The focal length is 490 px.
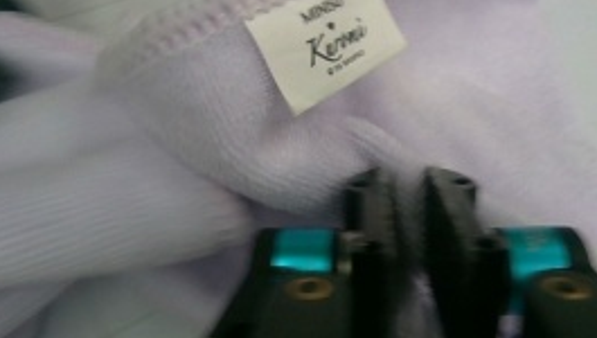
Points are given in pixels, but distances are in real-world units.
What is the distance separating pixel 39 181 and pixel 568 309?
0.307 ft

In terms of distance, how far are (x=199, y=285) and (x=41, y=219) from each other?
0.032 metres

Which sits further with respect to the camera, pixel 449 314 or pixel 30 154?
pixel 30 154

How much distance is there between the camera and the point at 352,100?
0.440 ft

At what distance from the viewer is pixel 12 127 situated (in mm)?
111

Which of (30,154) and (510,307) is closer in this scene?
(510,307)

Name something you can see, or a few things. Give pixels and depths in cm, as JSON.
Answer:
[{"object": "white label", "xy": [325, 34], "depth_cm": 12.8}]

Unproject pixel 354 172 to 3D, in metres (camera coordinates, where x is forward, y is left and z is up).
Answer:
(0.113, -0.013, -0.001)

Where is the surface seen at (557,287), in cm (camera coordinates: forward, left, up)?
(6.5, -3.7, -1.7)

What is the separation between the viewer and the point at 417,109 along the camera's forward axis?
5.50 inches

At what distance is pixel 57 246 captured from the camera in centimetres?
9.5

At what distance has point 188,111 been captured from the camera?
0.107 metres

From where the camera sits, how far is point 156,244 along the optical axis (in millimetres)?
99

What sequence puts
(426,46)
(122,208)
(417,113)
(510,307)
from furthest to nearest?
1. (426,46)
2. (417,113)
3. (122,208)
4. (510,307)

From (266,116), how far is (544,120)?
98mm

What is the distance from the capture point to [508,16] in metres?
0.172

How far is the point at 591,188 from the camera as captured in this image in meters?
0.132

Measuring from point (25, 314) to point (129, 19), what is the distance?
9.9 cm
